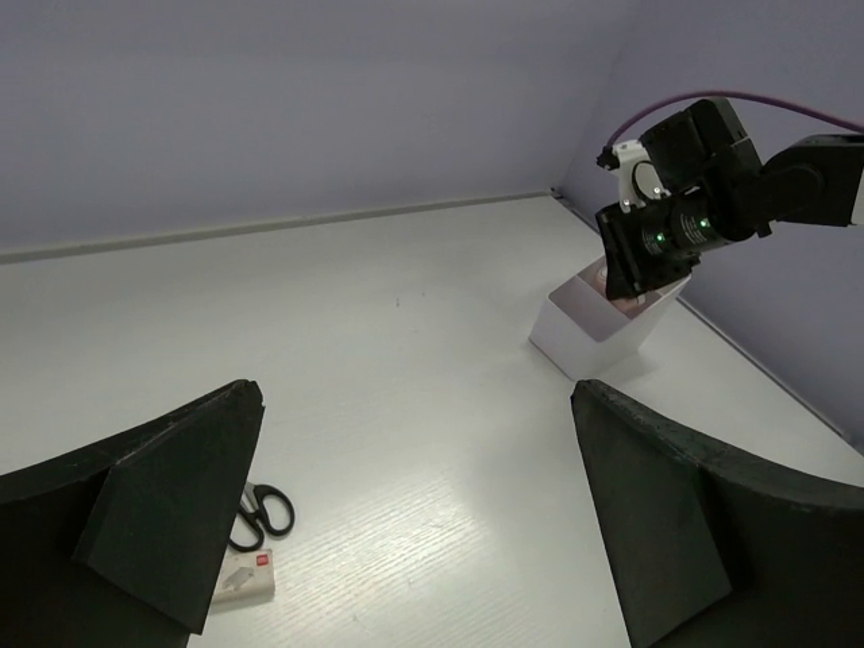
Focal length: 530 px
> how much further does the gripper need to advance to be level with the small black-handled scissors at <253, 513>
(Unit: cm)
~7.7 centimeters
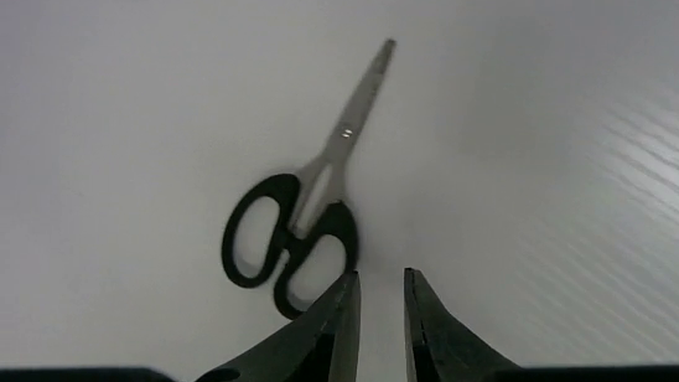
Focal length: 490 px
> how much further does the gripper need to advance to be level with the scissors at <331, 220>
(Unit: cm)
~4.6 centimeters
